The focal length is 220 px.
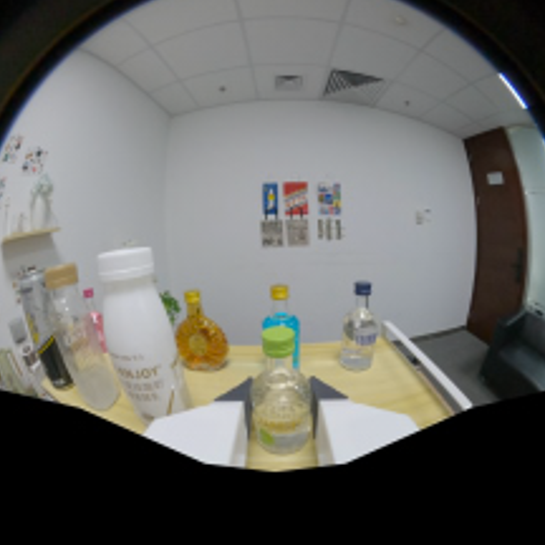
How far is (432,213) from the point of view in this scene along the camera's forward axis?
5.833 feet

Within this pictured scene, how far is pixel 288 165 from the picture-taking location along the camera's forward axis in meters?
1.77

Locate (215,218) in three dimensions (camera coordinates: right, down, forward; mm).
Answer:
(-502, -480, 1868)

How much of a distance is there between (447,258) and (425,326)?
81.0cm

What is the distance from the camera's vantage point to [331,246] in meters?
1.88

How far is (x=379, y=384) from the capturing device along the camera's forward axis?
18.6cm

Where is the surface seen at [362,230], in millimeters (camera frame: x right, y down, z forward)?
(803, -376, 1846)

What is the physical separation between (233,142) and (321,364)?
202.8 cm

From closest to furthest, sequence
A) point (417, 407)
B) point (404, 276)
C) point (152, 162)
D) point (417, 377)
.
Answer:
1. point (417, 407)
2. point (417, 377)
3. point (152, 162)
4. point (404, 276)

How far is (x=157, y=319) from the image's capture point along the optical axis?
12.0cm

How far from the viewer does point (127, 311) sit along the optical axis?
4.18 inches

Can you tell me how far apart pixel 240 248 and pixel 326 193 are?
2.946 ft

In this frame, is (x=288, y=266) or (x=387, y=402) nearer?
(x=387, y=402)

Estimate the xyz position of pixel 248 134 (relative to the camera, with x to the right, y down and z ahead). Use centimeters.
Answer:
(-22.2, -125.8, 172.5)

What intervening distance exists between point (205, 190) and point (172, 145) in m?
0.66

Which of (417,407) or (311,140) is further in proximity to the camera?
(311,140)

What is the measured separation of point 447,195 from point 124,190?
3051 millimetres

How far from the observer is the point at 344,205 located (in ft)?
5.95

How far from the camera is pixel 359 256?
1.89 m

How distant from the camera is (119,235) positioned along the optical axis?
1.25 m

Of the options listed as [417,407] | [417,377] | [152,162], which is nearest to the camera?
[417,407]

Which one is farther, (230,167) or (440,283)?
(440,283)

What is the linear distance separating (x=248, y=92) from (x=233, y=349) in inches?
83.39
